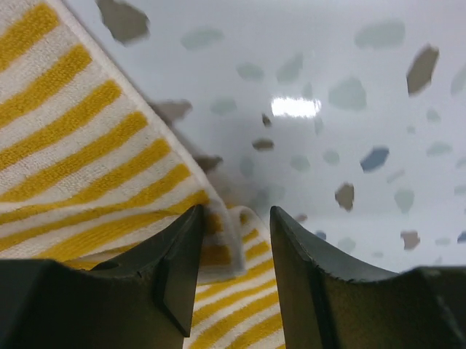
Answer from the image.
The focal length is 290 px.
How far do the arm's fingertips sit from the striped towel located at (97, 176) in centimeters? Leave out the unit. 7.0
